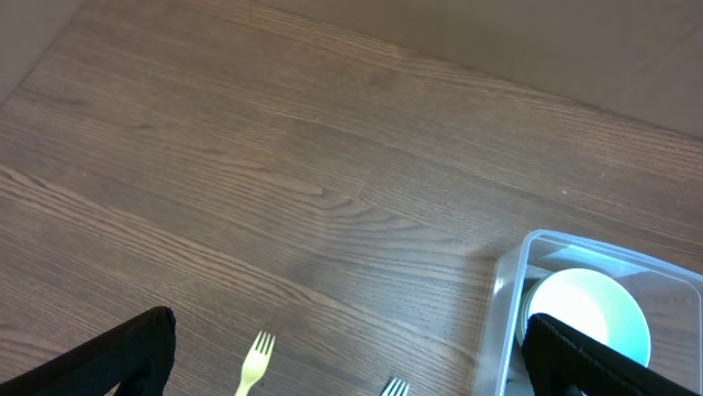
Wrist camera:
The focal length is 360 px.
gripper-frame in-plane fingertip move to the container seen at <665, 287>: right by 31.9 cm, down by 16.8 cm
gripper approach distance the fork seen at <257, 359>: 20.7 cm
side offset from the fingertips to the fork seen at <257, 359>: left by 10.7 cm
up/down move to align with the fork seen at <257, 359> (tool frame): down by 26.4 cm
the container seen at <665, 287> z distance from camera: 36.1 cm
